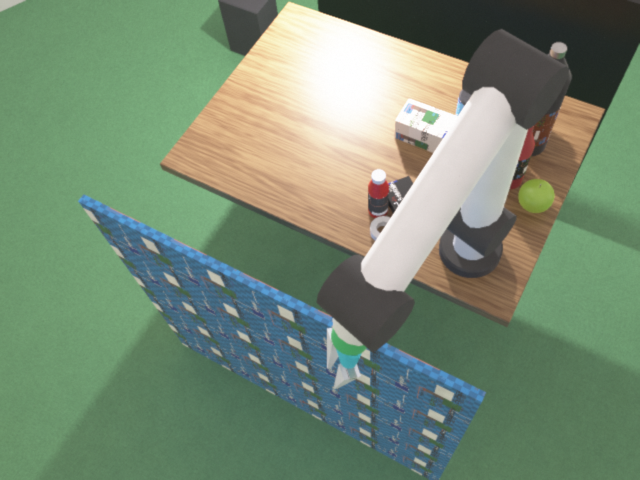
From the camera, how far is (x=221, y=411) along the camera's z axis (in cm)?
210.7

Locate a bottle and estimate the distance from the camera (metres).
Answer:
(378, 194), 1.424 metres

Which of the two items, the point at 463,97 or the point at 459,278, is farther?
the point at 463,97

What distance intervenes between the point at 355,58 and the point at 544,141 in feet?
1.827

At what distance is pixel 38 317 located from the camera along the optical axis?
2318 millimetres

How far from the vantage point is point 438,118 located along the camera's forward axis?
1.558m

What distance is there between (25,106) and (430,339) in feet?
6.524

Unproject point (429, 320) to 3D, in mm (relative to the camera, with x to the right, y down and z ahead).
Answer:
(373, 274, 2210)

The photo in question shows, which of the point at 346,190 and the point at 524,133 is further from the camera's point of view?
the point at 346,190

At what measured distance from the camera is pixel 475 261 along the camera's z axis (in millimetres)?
1404

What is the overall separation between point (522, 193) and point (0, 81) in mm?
2446

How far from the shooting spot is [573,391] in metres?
2.060

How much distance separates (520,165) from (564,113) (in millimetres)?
288

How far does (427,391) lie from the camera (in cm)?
126.7

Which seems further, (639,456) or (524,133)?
(639,456)

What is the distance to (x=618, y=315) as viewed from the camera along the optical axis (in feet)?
7.125

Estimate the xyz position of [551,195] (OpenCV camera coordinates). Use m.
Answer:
(0.514, -0.099, 1.442)

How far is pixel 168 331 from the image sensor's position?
225.7 cm
